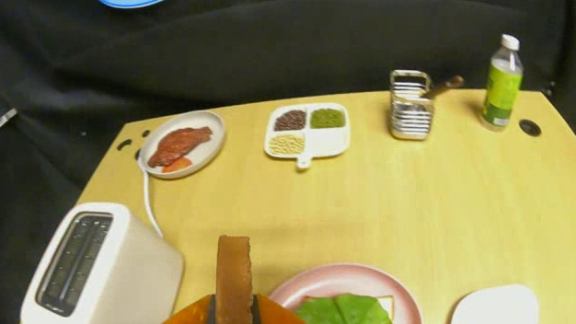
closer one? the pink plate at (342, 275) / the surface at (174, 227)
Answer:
the pink plate at (342, 275)
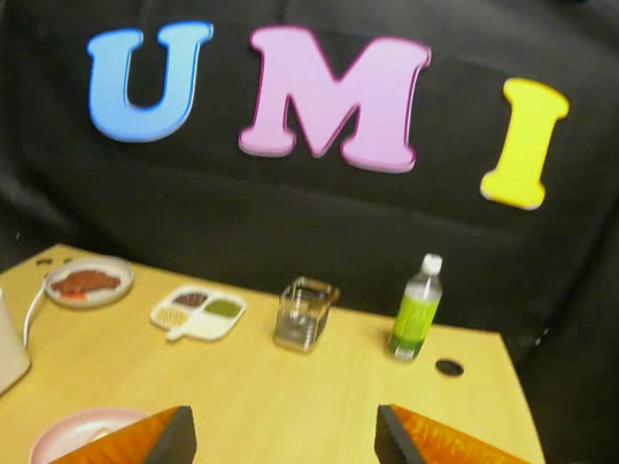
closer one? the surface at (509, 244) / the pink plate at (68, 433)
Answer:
the pink plate at (68, 433)
